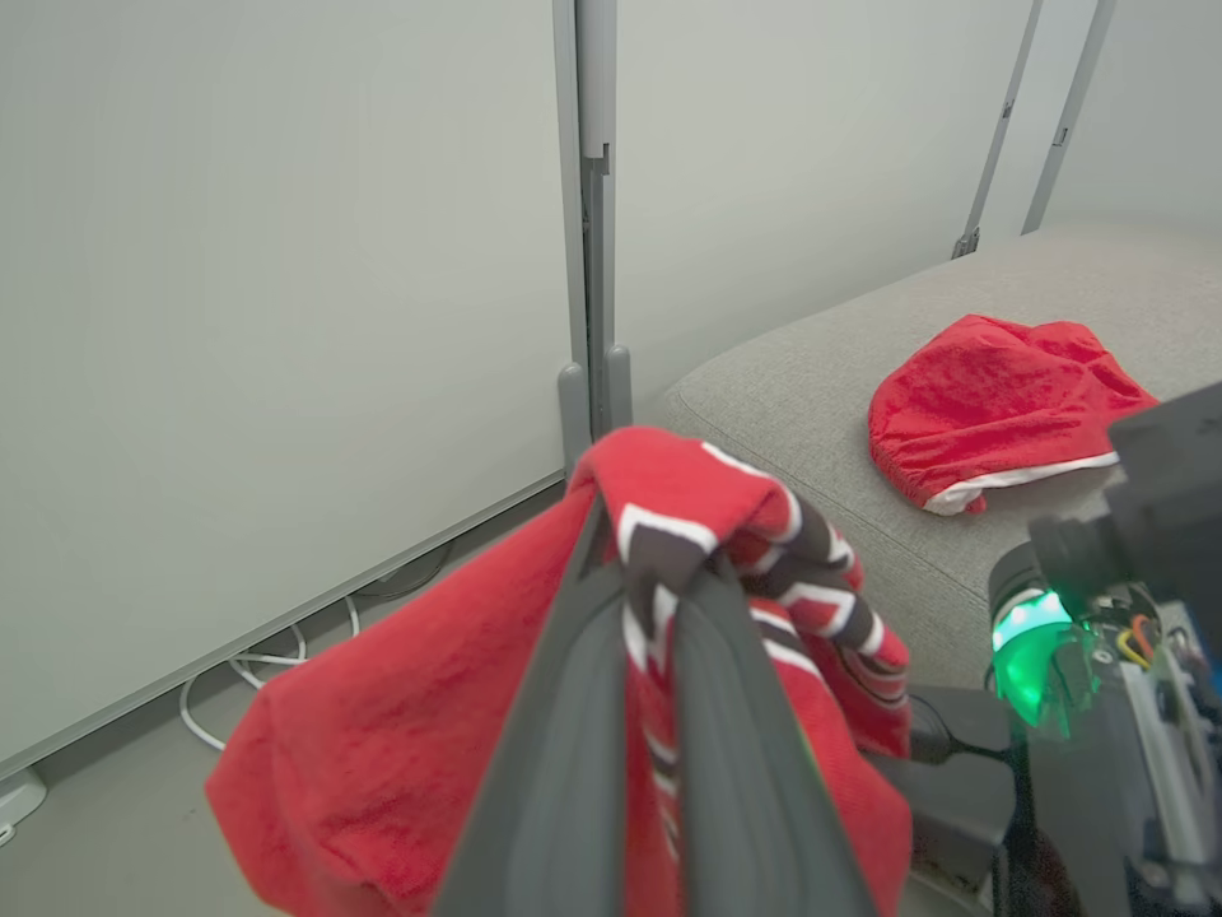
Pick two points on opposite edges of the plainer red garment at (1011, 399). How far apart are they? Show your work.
Actual span ≈ 17.9 cm
Edge pixels: (872, 450), (1115, 362)
Apparent span = √((1115 - 872)² + (450 - 362)²) = 258 px
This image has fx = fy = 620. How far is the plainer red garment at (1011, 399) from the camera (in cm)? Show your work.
Depth = focal length × actual span / apparent span = 620 × 17.9 / 258 = 43.0 cm
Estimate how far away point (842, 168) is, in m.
0.998
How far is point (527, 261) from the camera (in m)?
0.689
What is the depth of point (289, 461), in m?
0.598
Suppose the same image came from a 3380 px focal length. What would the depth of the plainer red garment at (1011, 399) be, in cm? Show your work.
Depth = focal length × actual span / apparent span = 3380 × 17.9 / 258 = 234.5 cm
